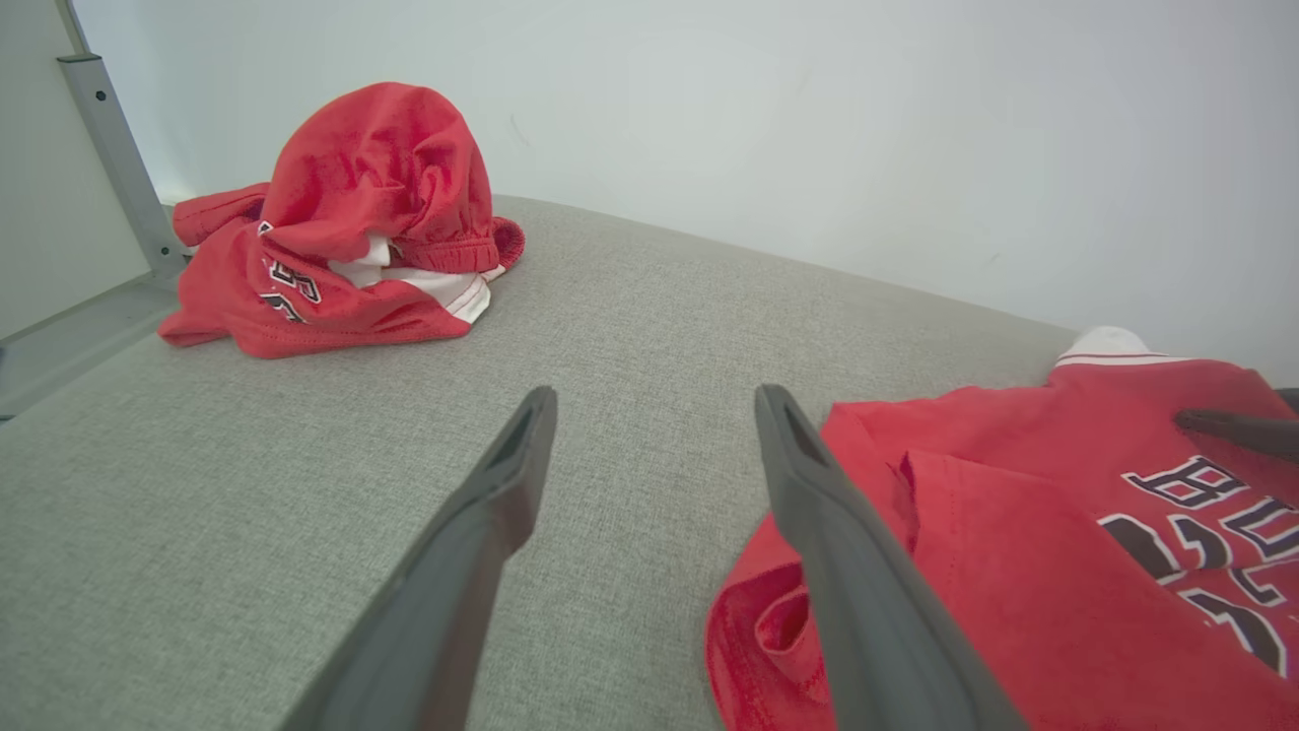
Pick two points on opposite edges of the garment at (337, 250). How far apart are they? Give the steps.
Physical span ≈ 12.0 cm
Edges: (321, 108), (348, 345)
Span in pixels = √((348 - 321)² + (345 - 108)²) = 239 px
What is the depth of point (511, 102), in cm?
59.0
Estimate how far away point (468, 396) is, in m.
0.241
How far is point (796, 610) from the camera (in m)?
0.151
